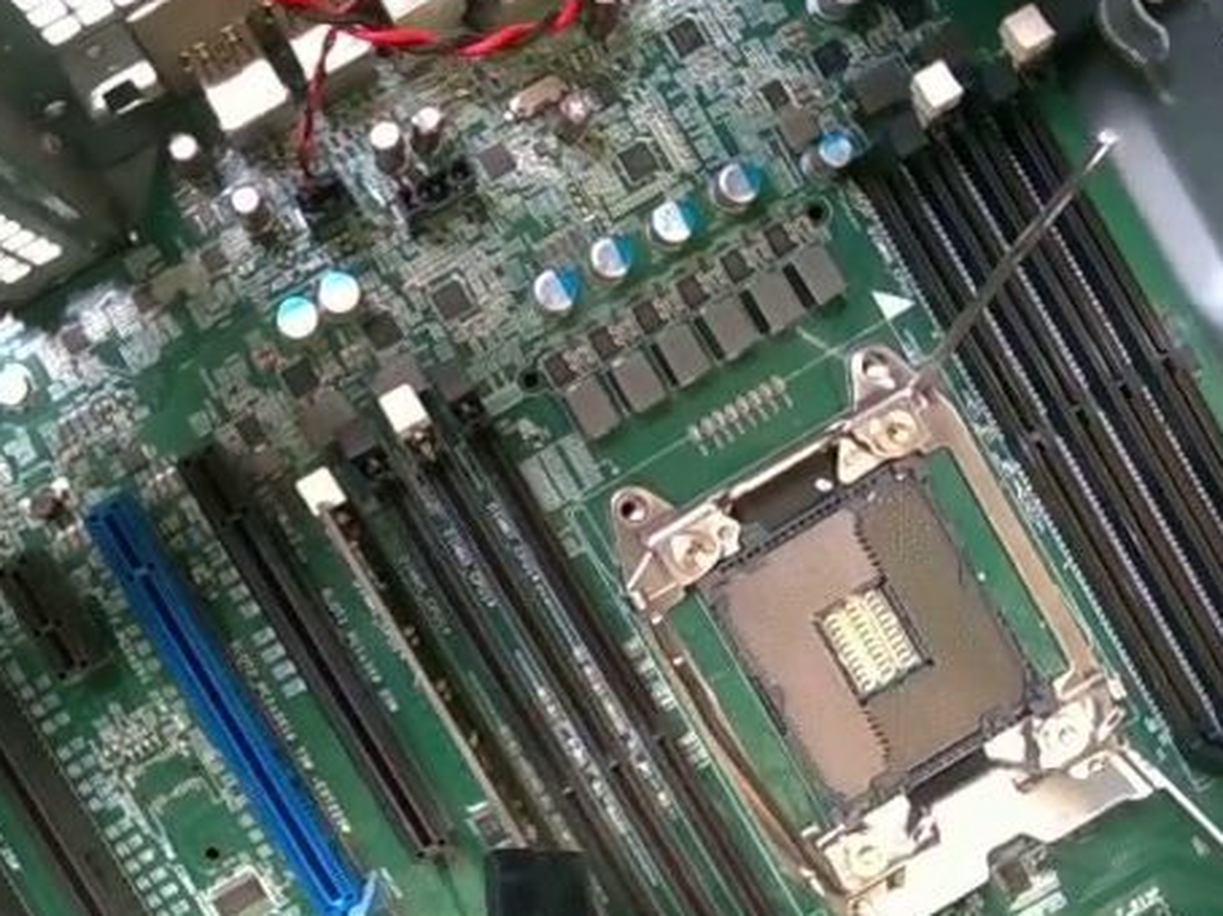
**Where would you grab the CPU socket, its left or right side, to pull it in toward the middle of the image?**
left

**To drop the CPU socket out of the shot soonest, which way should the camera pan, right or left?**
left

